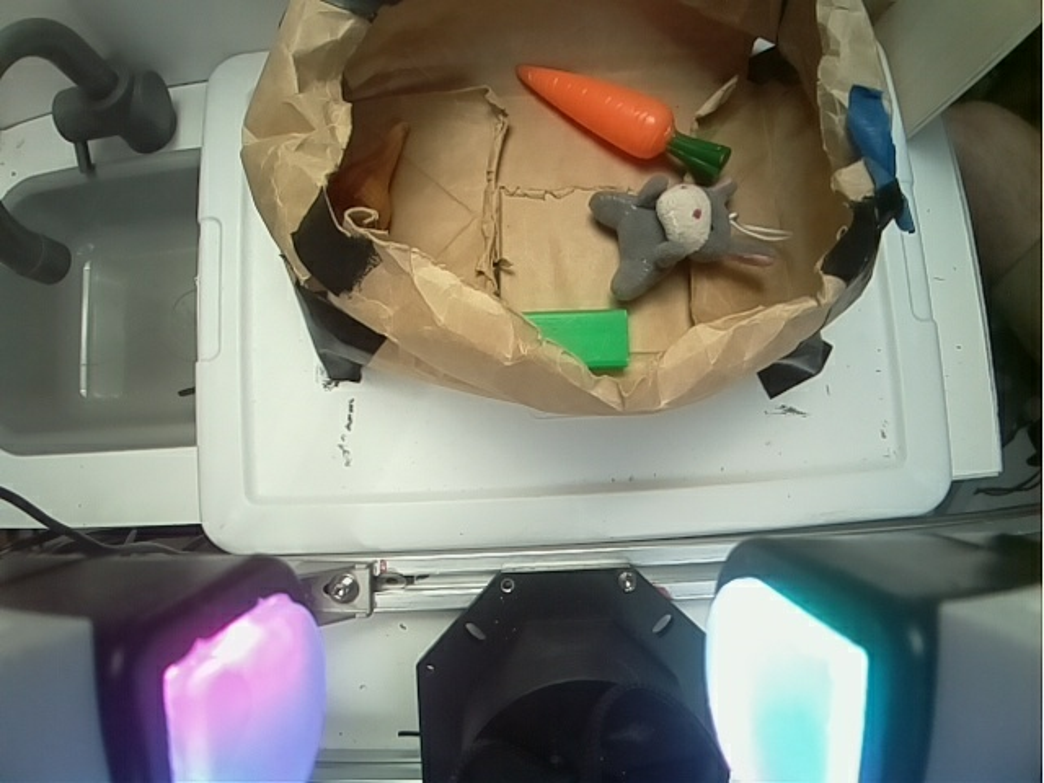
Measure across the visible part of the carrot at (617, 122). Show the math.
Actual span ≈ 2.9 cm
Endpoints: (608, 141), (634, 90)
Apparent span = √((634 - 608)² + (141 - 90)²) = 57 px
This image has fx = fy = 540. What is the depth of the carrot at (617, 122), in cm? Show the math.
Distance from the camera = focal length · actual span / apparent span = 540 · 2.9 / 57 = 27.5 cm
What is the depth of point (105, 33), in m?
0.28
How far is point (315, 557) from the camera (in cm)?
29.3
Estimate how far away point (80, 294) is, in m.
0.36
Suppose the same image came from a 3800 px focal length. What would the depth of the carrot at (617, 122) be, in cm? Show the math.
Distance from the camera = focal length · actual span / apparent span = 3800 · 2.9 / 57 = 193.3 cm
